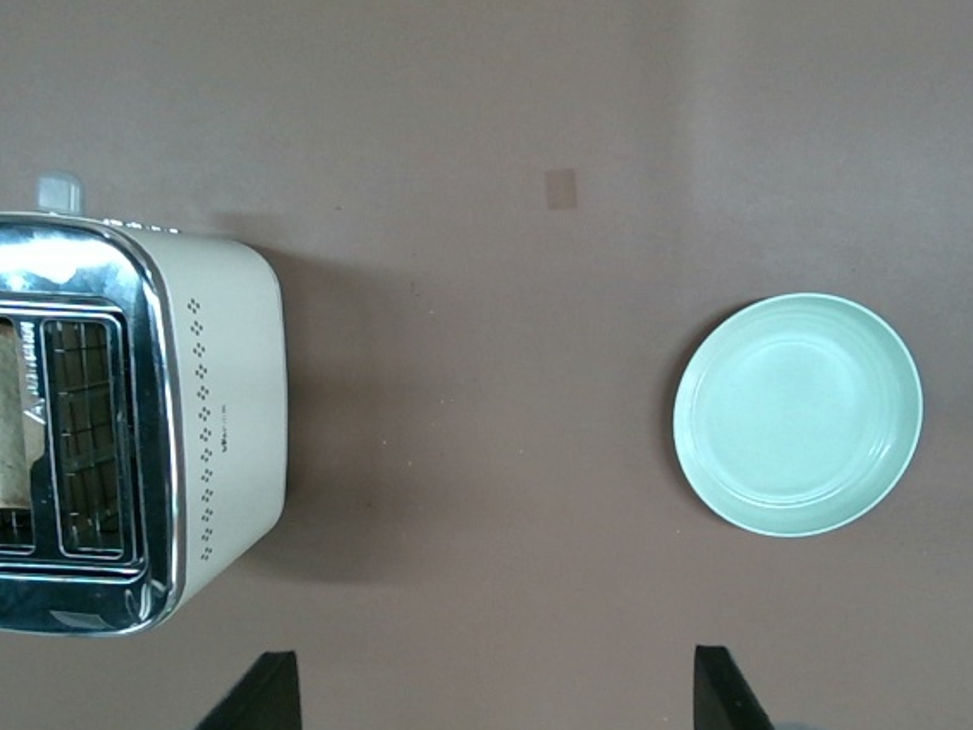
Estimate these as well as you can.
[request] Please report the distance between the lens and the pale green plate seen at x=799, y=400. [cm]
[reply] Maybe 54.4 cm.
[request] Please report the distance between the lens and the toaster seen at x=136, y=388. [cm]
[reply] Maybe 37.1 cm.
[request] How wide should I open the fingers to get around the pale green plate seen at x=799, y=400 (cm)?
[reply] My estimate is 19.8 cm.
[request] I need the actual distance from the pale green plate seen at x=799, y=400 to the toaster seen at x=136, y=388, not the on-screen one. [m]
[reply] approx 0.470 m
